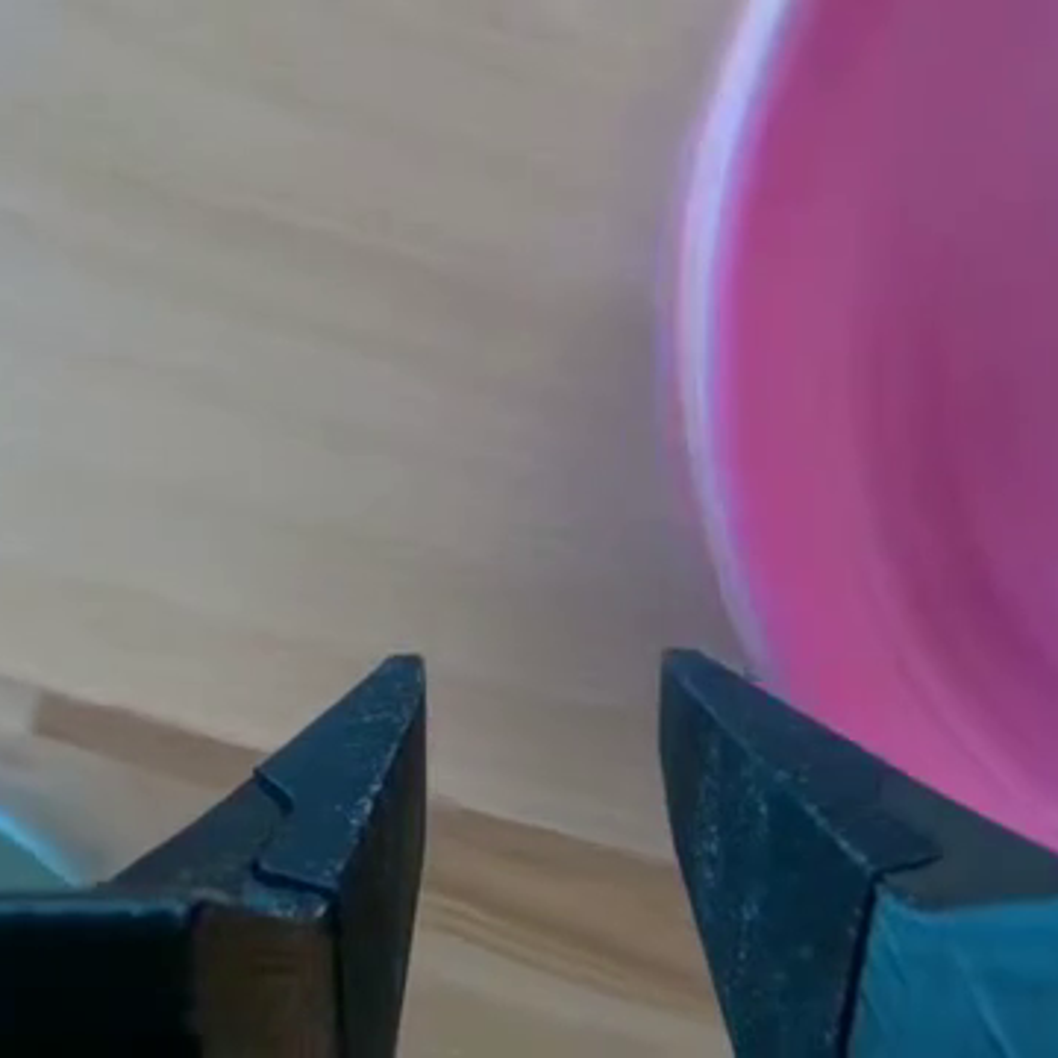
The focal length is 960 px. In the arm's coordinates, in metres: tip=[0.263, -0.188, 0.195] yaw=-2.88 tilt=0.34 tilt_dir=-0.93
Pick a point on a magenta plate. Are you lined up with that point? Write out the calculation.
Magenta plate: at (1056, 412)
Going straight down, the gripper lands at: (557, 623)
Error right in the image ~ 0.081 m
Error up in the image ~ 0.036 m
Image right, in the arm's axes = (cos(yaw), sin(yaw)) = (cos(-2.88), sin(-2.88)) = (-0.966, -0.259)
Image up, in the arm's axes = (-sin(yaw), cos(yaw)) = (0.259, -0.966)
Move = error right * image right + error up * image up = 0.081 * (-0.966, -0.259) + 0.036 * (0.259, -0.966) = (-0.069, -0.056) m
Target = tip + move = (0.263, -0.188) + (-0.069, -0.056) = (0.194, -0.244) m
Length of the move = sqrt((-0.069)**2 + (-0.056)**2) = 0.089 m
Lined up (within 0.02 m)? 0.089 >= 0.02, so no
